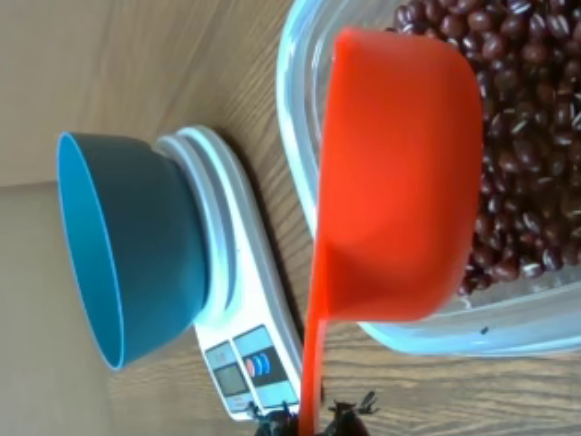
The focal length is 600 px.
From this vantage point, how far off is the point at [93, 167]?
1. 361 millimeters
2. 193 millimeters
1

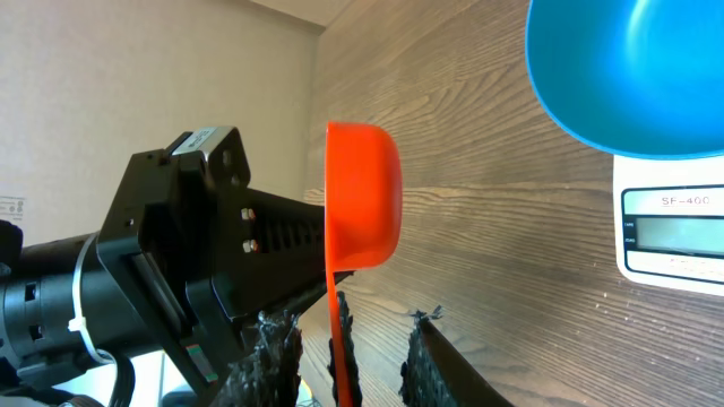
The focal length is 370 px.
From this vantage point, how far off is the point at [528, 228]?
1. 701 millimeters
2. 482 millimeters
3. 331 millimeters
3

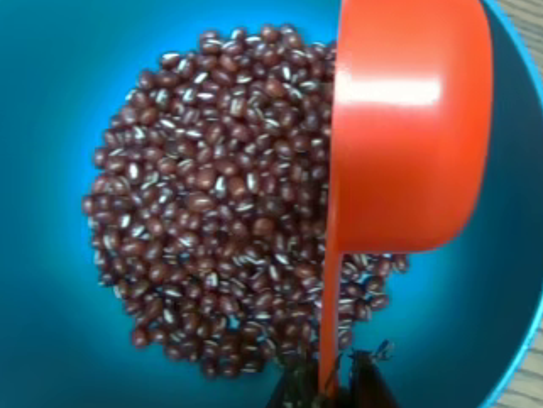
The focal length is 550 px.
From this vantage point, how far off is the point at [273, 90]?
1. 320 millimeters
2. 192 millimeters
2

